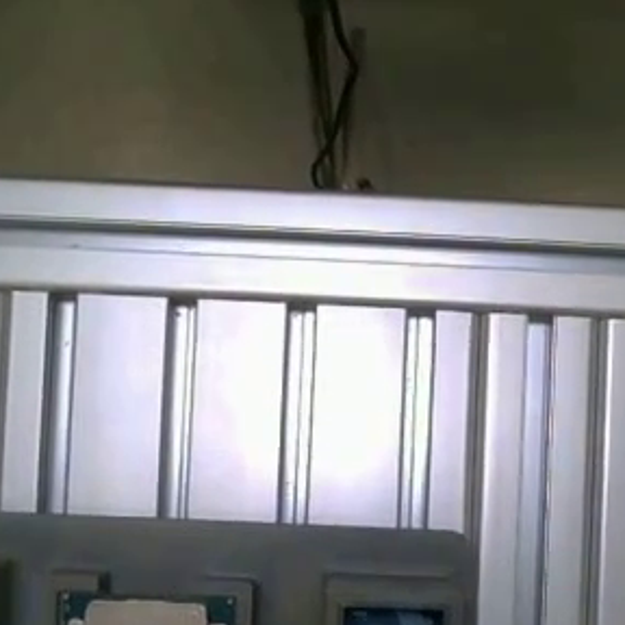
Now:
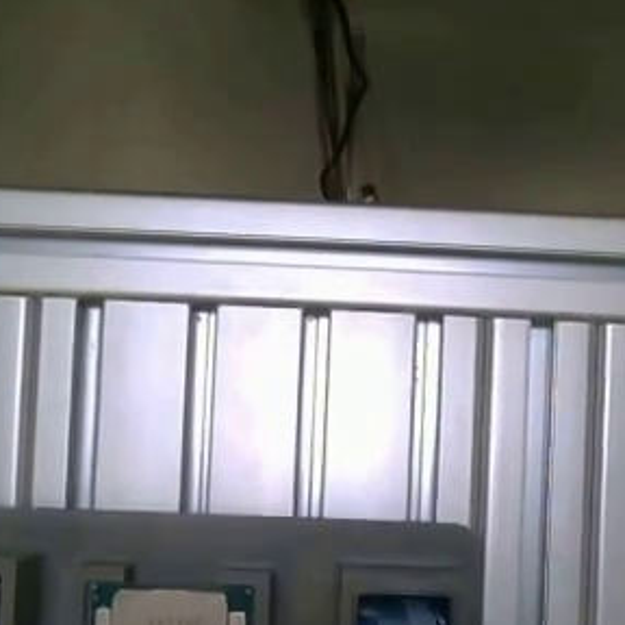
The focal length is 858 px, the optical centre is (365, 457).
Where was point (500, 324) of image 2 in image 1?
[496, 319]
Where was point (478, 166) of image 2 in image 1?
[477, 162]
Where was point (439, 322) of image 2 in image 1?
[431, 317]
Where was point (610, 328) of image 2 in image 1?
[612, 324]
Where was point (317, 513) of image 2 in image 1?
[302, 519]
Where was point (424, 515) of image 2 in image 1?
[415, 521]
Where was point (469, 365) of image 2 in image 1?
[463, 363]
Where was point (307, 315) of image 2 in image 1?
[291, 310]
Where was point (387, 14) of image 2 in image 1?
[385, 8]
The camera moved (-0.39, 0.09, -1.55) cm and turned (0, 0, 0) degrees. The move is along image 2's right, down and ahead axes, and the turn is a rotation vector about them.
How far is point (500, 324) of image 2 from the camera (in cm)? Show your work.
Match in image 1: (496, 319)
Lens distortion: small
With the camera's turn undone = (496, 319) rotated by (0, 0, 0) degrees = (496, 319)
Disparity in y = 319 - 324 = -5 px, too small to triangulate
Depth by eye ≈ 29.9 cm
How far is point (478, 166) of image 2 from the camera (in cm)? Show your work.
Match in image 1: (477, 162)
Lens distortion: small
With the camera's turn undone = (477, 162) rotated by (0, 0, 0) degrees = (477, 162)
Disparity in y = 162 - 166 = -4 px, too small to triangulate
Depth by eye ≈ 113.5 cm
